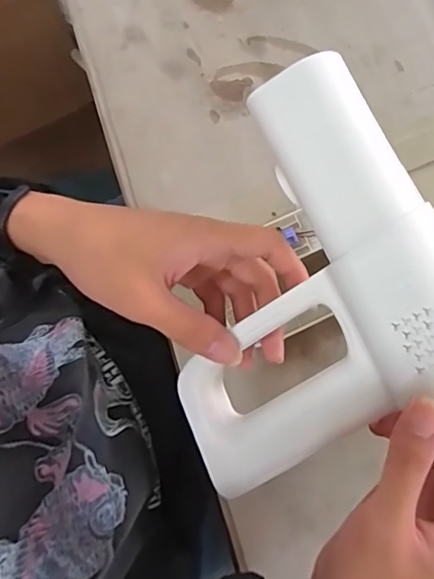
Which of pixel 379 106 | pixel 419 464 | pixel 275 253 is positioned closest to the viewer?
pixel 419 464

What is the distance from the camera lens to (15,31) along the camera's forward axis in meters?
0.508

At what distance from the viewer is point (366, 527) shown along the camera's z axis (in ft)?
0.835

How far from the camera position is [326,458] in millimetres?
414

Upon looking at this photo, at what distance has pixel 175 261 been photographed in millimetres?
284

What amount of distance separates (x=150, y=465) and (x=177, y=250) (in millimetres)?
241

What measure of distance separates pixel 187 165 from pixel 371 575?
0.993ft

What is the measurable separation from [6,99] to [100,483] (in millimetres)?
427

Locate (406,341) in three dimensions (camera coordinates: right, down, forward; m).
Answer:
(0.096, 0.024, 0.246)

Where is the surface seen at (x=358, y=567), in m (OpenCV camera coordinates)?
(0.069, 0.123, 0.255)

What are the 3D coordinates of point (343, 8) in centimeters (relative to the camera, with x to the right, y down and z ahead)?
(11.4, -25.6, 39.1)

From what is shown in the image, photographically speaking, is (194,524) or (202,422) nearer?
(202,422)

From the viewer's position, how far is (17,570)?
0.316 m

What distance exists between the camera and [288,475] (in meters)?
0.422

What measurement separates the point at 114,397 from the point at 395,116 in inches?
13.37

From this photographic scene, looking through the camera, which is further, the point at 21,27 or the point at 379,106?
the point at 21,27

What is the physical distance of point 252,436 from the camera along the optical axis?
311mm

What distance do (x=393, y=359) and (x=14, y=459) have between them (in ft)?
0.716

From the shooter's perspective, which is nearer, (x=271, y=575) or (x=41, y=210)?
(x=41, y=210)

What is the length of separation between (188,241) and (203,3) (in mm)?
273

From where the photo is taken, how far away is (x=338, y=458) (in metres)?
0.411

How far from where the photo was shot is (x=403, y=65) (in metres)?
0.389

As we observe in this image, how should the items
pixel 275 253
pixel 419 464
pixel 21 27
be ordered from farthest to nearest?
1. pixel 21 27
2. pixel 275 253
3. pixel 419 464
